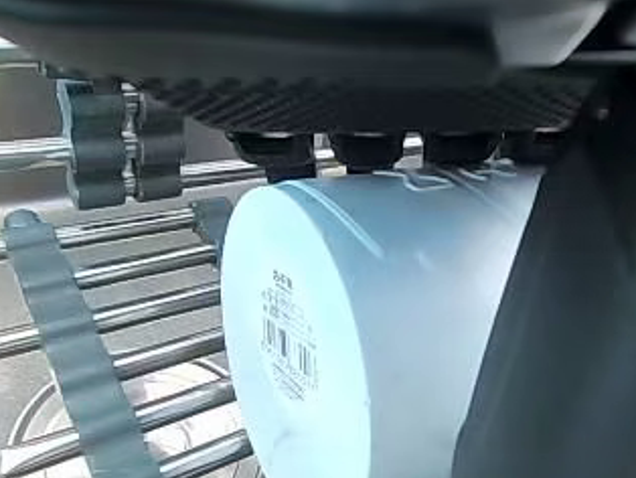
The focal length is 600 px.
The camera depth at pixel (x=564, y=393) is 5.9 cm.
The cup at (x=355, y=365) has a depth from the camera of 8.1 cm.
The range from the camera to pixel (x=592, y=112) is 5.6 cm.
The actual distance between the cup at (x=355, y=365) and pixel (x=564, y=393) is close to 3.0 cm.
The camera is separated from pixel (x=537, y=242) by 5.9 cm.
Of pixel (x=535, y=294) and pixel (x=248, y=231), the one nearer the lens is pixel (x=535, y=294).
Pixel (x=592, y=112) lies at a distance from pixel (x=535, y=294) of about 1.8 cm.
